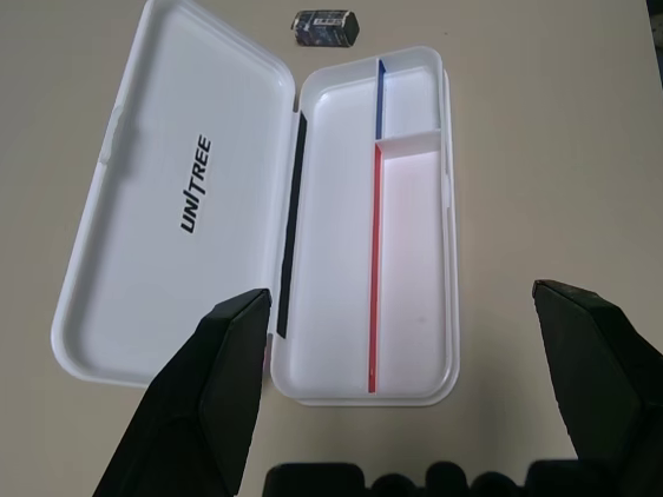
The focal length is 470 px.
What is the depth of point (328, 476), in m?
0.067
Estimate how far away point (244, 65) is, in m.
0.251
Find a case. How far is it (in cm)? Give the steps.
Position in the image: (228, 191)
Opposite edges: (91, 185), (455, 224)
Size in the image = √((455 − 91)² + (224 − 185)²) = 366 px
True size ≈ 16.0 cm
Distance from the camera = focal length × true size ÷ size in the image = 470 × 16.0 ÷ 366 = 20.5 cm
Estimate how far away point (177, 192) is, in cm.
20.8
